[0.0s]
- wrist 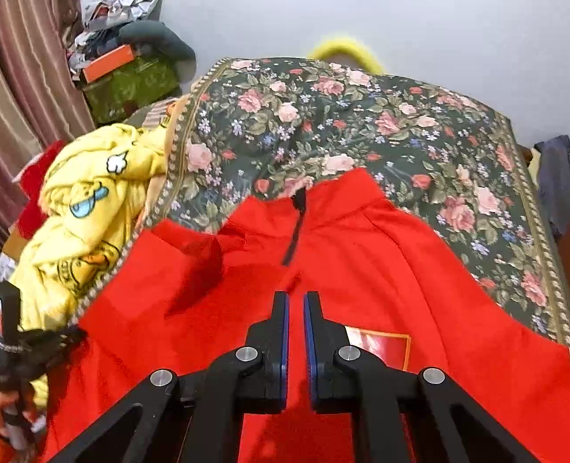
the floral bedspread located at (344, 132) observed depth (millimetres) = 449
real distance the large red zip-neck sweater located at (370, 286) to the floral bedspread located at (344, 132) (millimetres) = 310
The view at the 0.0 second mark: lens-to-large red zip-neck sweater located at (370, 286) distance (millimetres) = 239
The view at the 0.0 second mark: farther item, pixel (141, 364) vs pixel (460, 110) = pixel (460, 110)
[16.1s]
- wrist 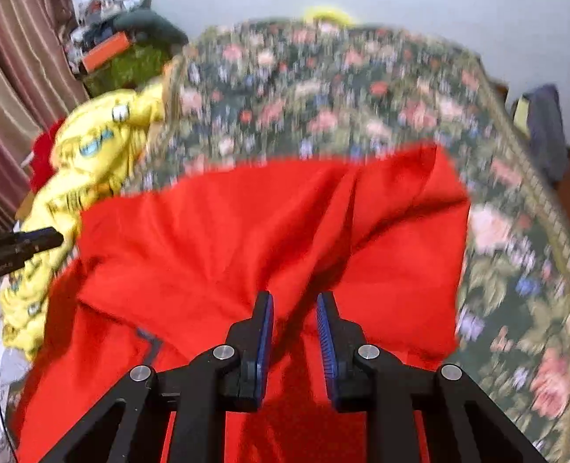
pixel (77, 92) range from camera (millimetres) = 1163
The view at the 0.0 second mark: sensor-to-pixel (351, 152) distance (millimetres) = 409
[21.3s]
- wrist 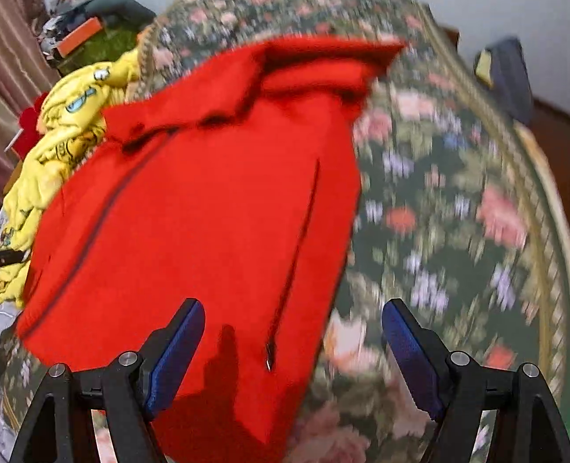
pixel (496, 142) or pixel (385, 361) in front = pixel (385, 361)
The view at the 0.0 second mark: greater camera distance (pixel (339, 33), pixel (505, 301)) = pixel (339, 33)
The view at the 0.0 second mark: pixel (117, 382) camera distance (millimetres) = 211
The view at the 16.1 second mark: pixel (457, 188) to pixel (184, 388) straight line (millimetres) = 237
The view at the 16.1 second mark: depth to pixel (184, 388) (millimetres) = 59
